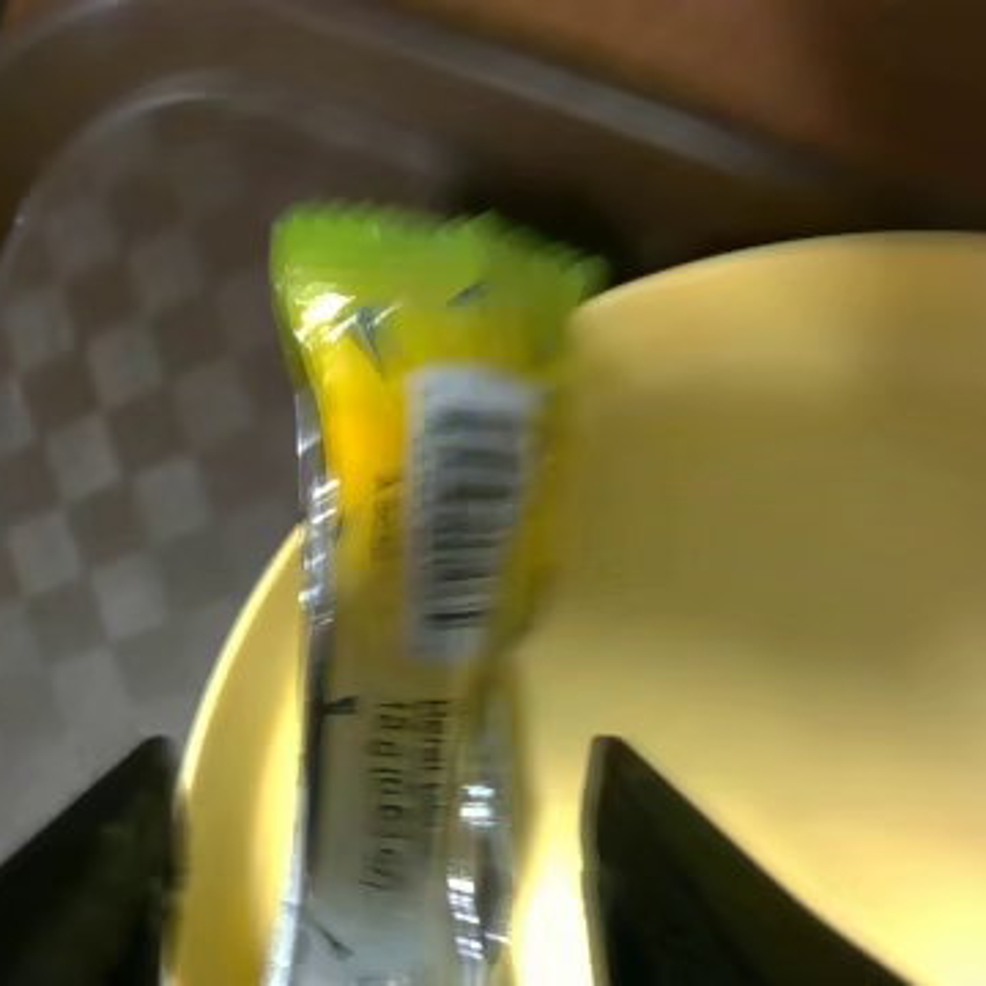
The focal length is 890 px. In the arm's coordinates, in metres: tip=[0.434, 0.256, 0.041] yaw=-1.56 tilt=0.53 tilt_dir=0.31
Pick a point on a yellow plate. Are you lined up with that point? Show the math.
Yellow plate: pixel (902, 617)
Going straight down, the gripper lands at: (381, 797)
Gap right in the picture: about 0.069 m
Gap up in the picture: about 0.019 m
Picture right, in the arm's axes = (cos(yaw), sin(yaw)) = (cos(-1.56), sin(-1.56)) = (0.011, -1.000)
Picture up, in the arm's axes = (-sin(yaw), cos(yaw)) = (1.000, 0.011)
Move = gap right * picture right + gap up * picture up = 0.069 * (0.011, -1.000) + 0.019 * (1.000, 0.011) = (0.020, -0.069) m
Goal = tip + move = (0.434, 0.256) + (0.020, -0.069) = (0.454, 0.187) m
Length of the move = sqrt(0.020^2 + (-0.069)^2) = 0.072 m
Lined up (within 0.02 m)? 0.072 >= 0.02, so no
